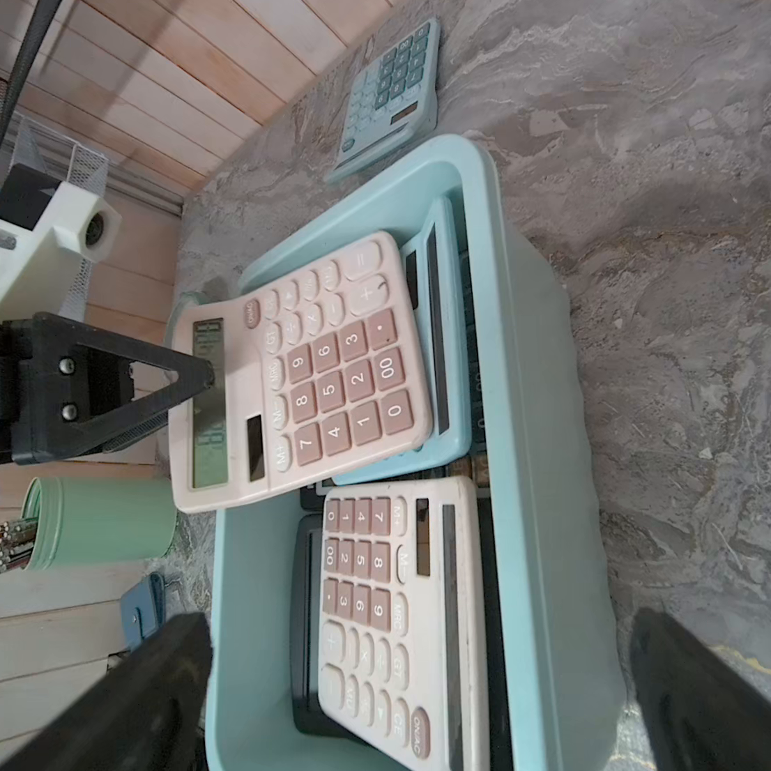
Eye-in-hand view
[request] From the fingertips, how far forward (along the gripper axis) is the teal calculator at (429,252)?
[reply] 17.4 cm
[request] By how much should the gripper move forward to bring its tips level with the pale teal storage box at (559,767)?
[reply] 2.2 cm
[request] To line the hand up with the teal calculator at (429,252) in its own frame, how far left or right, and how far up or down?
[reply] right: 0.1 cm, then up: 3.2 cm
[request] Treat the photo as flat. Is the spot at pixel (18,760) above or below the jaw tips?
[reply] below
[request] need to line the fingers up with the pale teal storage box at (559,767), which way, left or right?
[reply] right
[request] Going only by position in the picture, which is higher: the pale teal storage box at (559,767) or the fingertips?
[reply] the fingertips
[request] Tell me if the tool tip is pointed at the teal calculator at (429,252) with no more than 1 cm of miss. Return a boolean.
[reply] false
